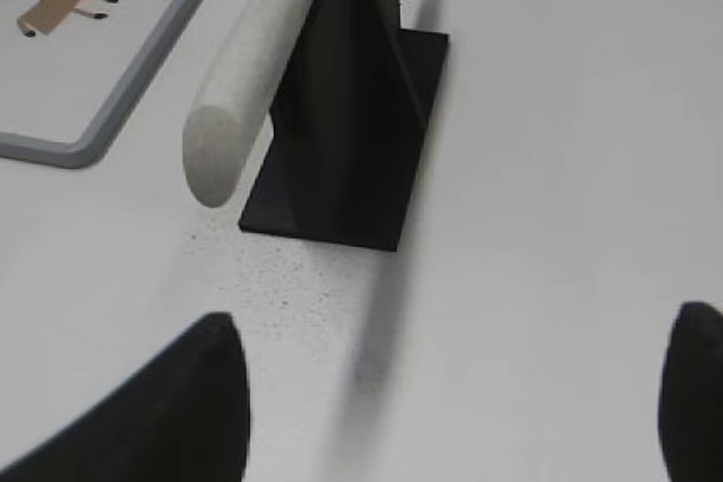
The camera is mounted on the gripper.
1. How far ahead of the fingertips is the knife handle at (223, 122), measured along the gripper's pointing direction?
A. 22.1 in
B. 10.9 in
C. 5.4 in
C
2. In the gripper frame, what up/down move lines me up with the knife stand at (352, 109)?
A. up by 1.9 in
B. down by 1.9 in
B
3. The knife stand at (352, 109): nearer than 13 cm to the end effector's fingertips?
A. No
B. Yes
A
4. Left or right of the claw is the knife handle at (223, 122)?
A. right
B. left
B
